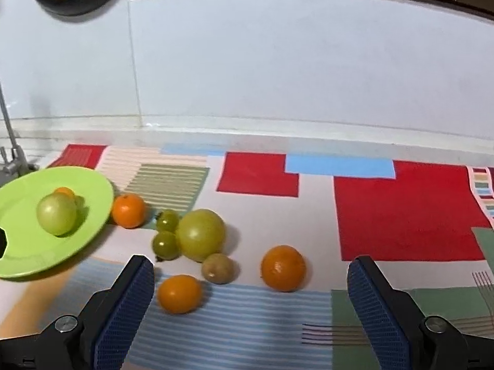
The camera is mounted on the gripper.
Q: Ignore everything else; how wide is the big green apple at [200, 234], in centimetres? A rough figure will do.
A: About 5 centimetres.
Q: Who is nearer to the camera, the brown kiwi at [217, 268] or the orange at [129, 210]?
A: The brown kiwi.
